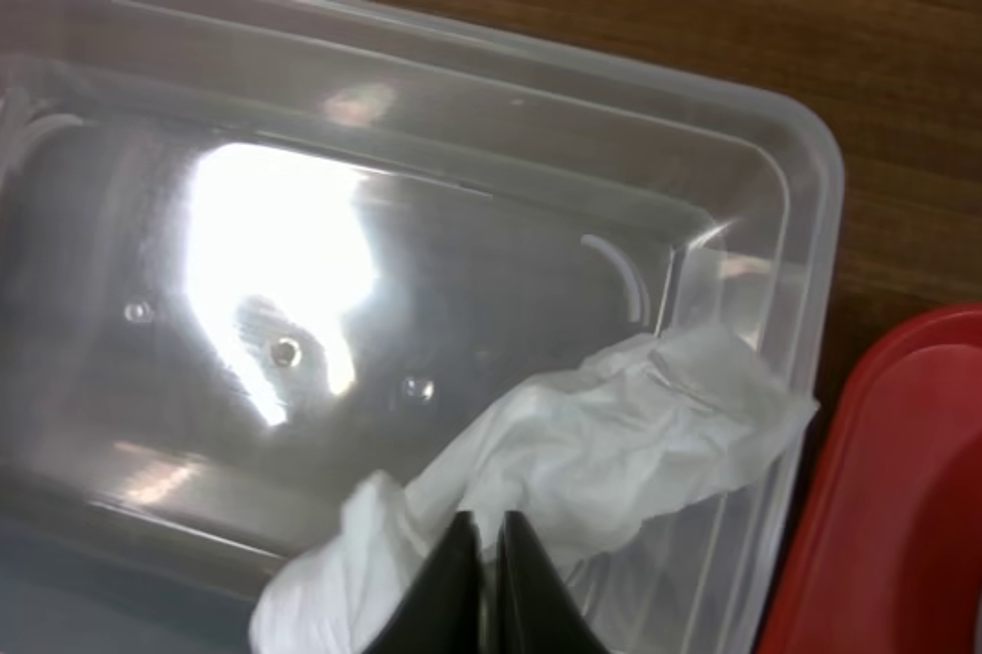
Q: How far does the red tray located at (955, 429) sit to either side of the jaws?
A) 17 cm left
B) 17 cm right
A: B
Q: Looking at this frame, how far are the fingertips from the white napkin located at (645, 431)?
A) 3 cm
B) 7 cm
A: A
Q: The red tray: how far in front of the fingers, along the direction the hand points?
A) 5 cm
B) 11 cm
A: B
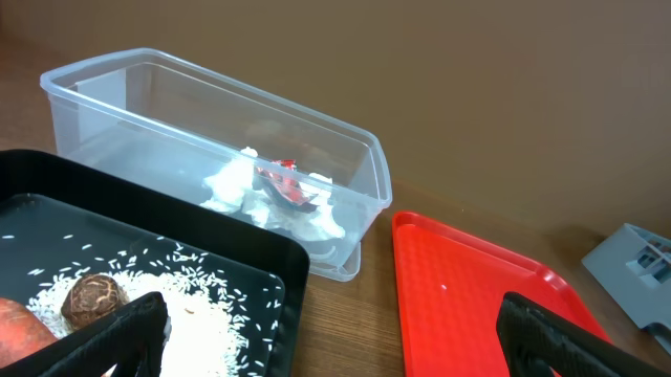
Q: How far does the black tray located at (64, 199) sit to either side of the jaws?
A) 25 cm right
B) 25 cm left
A: B
Q: The black tray: how far in front of the fingers, along the direction the hand points?
A) 32 cm
B) 52 cm
C) 85 cm
D) 20 cm
A: D
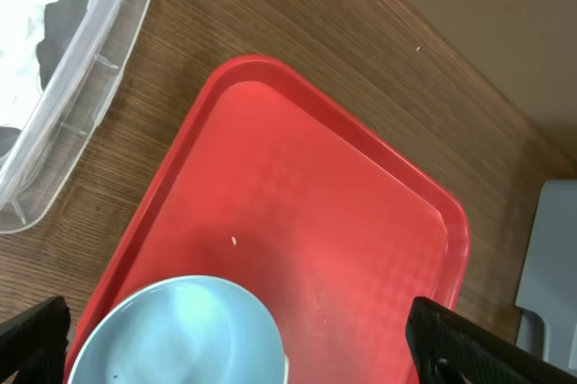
Q: How far does the light blue plate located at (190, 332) sit to either side of the jaws?
A) 3 cm left
B) 3 cm right
A: A
Q: The light blue plate: how far in front of the fingers, along the direction the hand points?
A) 36 cm
B) 19 cm
C) 10 cm
D) 70 cm
A: C
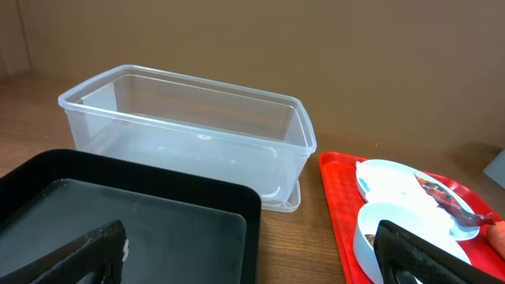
Q: How far does the red Apollo wrapper located at (469, 219) sit to either side of the jaws?
A) 32 cm left
B) 32 cm right
A: B
Q: The red tray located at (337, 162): how far in front of the fingers, along the direction the hand points?
A) 35 cm
B) 64 cm
A: A
